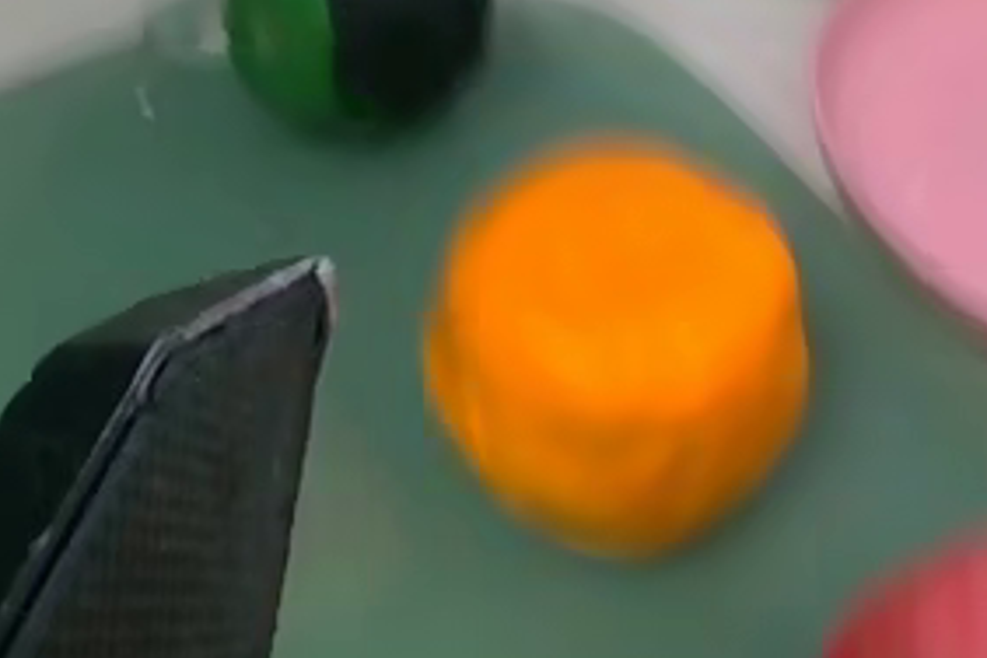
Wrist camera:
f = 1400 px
is the orange fruit at (x=614, y=351) over 5 in wide no
Range to the ball at (x=358, y=5)? Answer in a sentence. Looking through the camera, the ball at (x=358, y=5) is about 12.0 in away.
